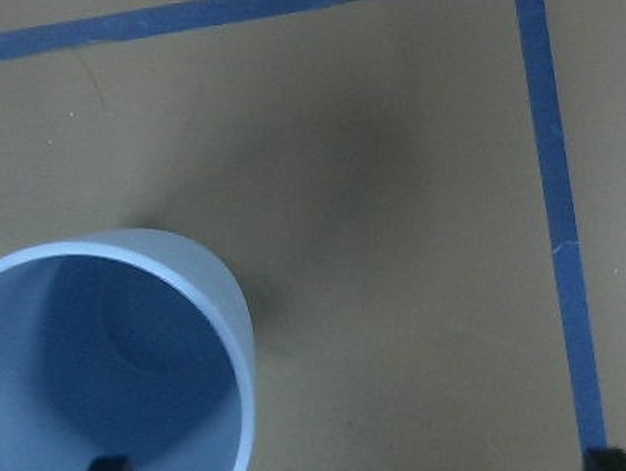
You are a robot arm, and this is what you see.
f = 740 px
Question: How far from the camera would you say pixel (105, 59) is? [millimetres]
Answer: ~256 mm

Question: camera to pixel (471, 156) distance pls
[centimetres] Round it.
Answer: ~26 cm

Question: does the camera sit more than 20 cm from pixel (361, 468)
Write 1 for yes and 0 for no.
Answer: 1

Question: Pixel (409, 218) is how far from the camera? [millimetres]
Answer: ~264 mm

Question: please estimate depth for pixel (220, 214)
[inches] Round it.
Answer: ~10 in

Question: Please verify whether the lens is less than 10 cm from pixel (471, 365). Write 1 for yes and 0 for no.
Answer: 0

